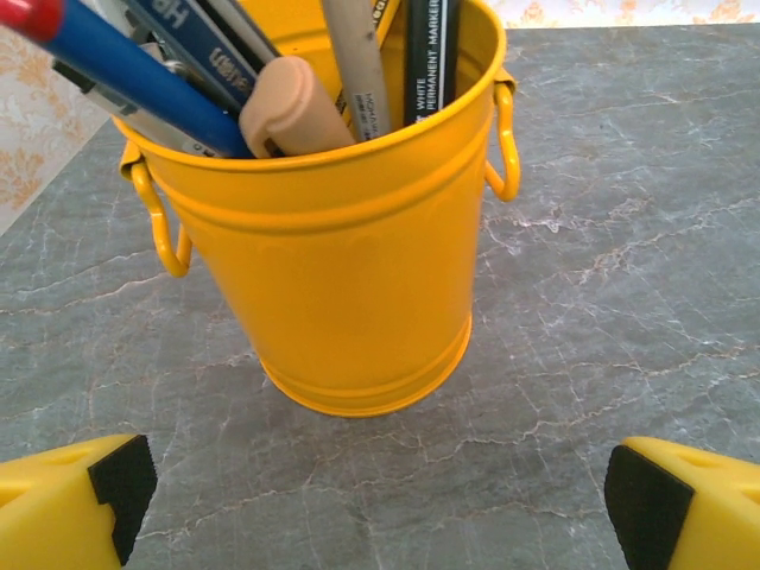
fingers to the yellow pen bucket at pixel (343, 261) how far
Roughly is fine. 0.04 m
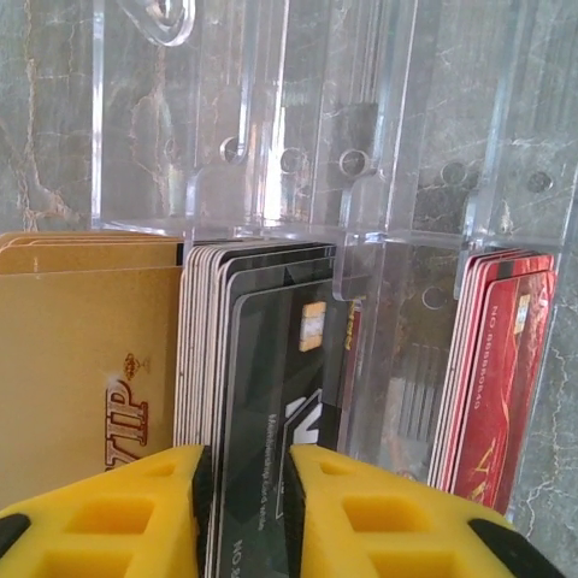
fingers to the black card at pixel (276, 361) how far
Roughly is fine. 0.02 m
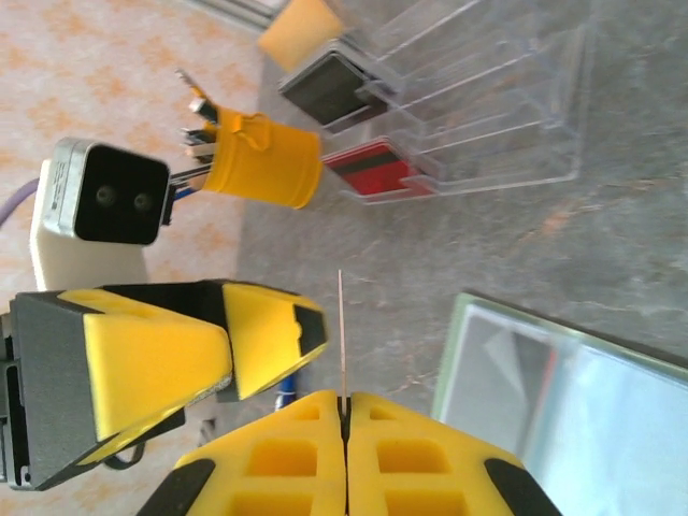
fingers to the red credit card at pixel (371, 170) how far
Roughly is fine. 0.25 m
